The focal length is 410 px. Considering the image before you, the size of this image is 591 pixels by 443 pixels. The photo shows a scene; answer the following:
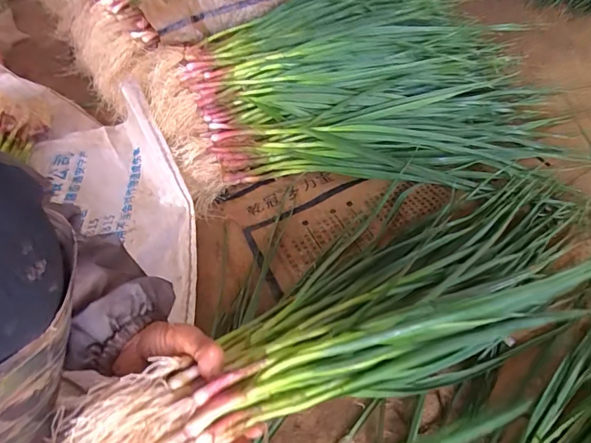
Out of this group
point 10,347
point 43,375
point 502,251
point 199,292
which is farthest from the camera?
point 199,292

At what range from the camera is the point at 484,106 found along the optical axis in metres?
0.730

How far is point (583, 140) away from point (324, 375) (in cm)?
62.8

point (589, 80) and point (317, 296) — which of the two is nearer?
point (317, 296)

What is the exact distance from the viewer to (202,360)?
0.331 metres

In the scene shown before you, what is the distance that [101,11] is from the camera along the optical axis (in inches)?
37.63

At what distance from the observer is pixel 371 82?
728 mm

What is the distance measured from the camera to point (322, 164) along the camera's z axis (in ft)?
2.262

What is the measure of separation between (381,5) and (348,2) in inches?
2.88

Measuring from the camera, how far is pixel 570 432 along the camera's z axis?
15.53 inches

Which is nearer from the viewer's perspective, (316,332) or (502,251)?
(316,332)

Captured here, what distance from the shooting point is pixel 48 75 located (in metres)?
1.092

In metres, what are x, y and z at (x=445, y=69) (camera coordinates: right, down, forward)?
(0.286, -0.290, 0.751)

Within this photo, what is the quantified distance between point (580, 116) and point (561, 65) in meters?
0.179

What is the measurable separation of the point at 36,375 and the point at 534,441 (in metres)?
0.428

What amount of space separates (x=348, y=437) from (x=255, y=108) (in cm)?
55.4

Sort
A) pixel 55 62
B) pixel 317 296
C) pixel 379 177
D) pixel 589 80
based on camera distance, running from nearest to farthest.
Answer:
pixel 317 296 → pixel 379 177 → pixel 589 80 → pixel 55 62

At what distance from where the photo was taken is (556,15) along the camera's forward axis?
100.9 centimetres

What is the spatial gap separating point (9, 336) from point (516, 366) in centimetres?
48.3

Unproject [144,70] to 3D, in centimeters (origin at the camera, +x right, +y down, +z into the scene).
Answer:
(-28.0, -28.3, 78.1)

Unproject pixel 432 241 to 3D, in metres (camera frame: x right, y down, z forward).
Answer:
(0.180, 0.026, 0.523)

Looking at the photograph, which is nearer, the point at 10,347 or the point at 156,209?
the point at 10,347

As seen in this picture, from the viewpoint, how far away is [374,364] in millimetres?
376
